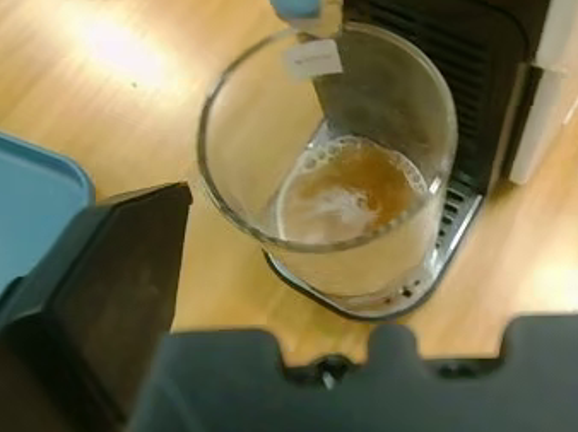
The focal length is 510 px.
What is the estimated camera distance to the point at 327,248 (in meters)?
0.130

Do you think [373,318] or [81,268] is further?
[373,318]

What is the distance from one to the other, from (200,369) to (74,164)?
0.246 m

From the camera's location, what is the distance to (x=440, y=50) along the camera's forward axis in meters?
0.147

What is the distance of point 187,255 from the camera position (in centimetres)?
25.8

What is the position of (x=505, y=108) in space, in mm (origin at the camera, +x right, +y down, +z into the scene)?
(68, -34, 152)

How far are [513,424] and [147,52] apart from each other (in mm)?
311

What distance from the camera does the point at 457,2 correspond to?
127 mm

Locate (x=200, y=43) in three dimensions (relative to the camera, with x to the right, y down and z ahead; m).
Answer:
(-0.050, -0.100, 0.309)

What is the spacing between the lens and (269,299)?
239mm

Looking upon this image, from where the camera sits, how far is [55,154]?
0.283 m

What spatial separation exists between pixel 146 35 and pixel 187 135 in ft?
0.258

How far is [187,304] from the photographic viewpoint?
0.248 metres

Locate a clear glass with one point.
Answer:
(330, 161)

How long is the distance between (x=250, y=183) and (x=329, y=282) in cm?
4.1

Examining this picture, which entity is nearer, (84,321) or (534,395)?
(534,395)

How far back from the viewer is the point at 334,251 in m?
0.131
